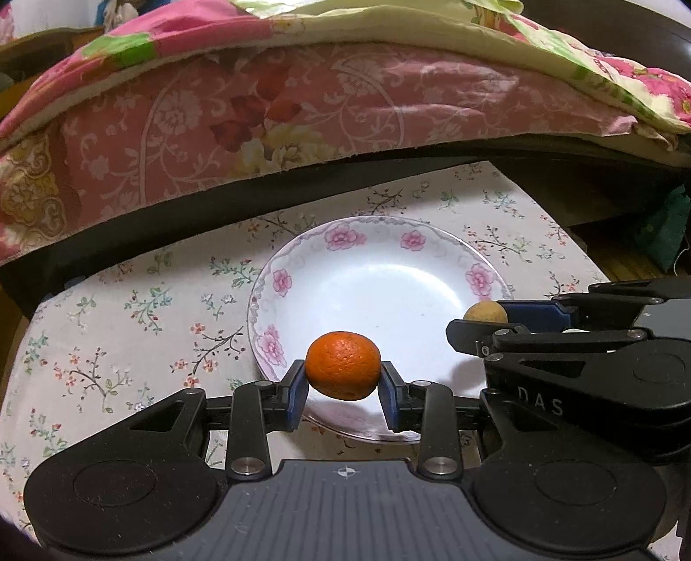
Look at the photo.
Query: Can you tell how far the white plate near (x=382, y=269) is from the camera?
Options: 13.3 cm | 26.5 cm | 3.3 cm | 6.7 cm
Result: 26.5 cm
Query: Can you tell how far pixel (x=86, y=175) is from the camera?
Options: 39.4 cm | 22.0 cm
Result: 22.0 cm
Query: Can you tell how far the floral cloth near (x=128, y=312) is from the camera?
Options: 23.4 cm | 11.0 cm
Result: 23.4 cm
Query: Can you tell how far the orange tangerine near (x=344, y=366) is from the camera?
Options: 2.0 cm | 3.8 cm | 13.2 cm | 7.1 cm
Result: 13.2 cm
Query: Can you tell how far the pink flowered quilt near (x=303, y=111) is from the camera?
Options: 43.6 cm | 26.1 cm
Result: 26.1 cm
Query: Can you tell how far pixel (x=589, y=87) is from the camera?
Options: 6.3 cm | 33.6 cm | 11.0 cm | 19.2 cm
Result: 33.6 cm
